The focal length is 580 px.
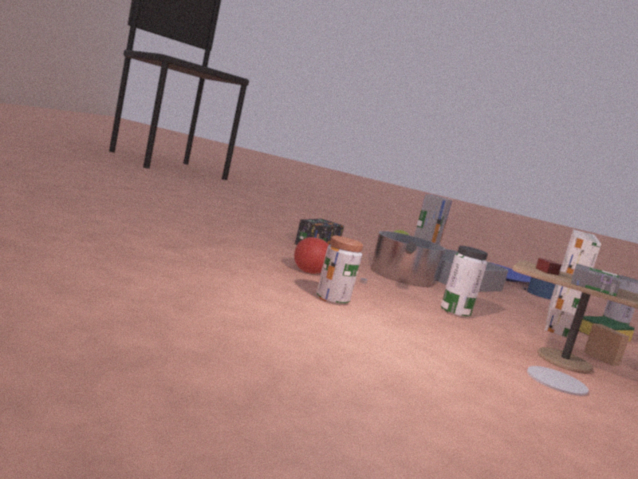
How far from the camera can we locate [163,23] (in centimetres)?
264.4

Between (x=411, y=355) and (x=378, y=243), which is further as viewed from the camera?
(x=378, y=243)

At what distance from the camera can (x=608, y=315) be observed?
1520mm

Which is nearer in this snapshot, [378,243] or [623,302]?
[623,302]

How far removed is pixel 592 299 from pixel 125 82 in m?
2.097

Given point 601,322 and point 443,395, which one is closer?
point 443,395

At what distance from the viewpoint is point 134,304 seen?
82.7cm

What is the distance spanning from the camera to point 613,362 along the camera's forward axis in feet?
3.620

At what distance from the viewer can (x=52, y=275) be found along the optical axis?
2.844ft

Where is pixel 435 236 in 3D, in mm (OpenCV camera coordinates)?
(366, -9, 1812)

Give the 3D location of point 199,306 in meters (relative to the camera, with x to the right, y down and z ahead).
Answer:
(-0.182, 0.103, 0.882)

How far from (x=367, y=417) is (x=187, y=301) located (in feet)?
1.211

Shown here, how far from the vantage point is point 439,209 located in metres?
1.802

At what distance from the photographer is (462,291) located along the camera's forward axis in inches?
46.45

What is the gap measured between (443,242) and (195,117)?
4.539ft

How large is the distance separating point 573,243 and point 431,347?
473mm

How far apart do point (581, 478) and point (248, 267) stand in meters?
0.730

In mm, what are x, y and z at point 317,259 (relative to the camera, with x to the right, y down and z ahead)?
(-3, 43, 1224)

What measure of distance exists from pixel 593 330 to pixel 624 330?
22.4 centimetres

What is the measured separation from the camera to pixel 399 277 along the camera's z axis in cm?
138.3

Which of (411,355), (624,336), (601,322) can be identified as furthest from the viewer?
(601,322)

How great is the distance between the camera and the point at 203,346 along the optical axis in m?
0.738

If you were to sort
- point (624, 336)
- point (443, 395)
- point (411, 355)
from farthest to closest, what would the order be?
1. point (624, 336)
2. point (411, 355)
3. point (443, 395)
